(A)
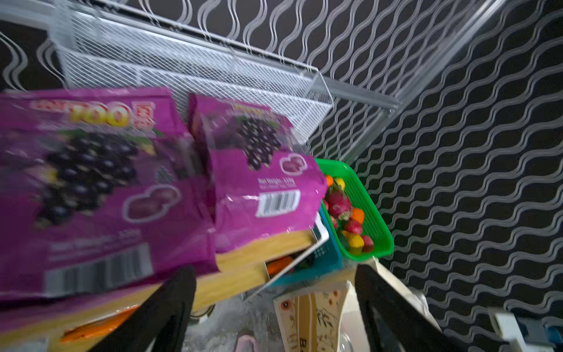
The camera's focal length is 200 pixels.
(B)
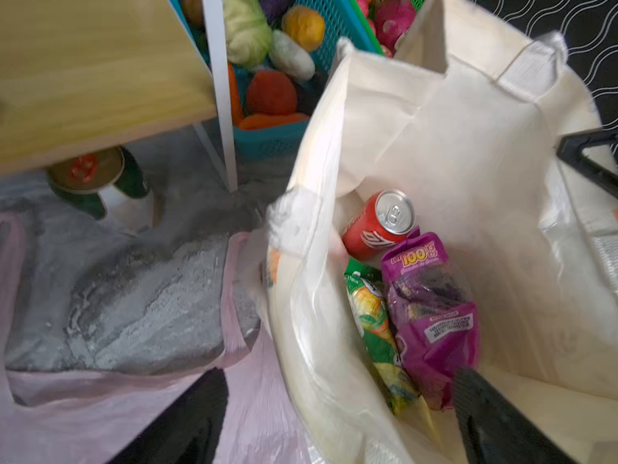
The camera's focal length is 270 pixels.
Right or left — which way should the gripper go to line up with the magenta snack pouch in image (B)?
right

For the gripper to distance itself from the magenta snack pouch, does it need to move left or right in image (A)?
right

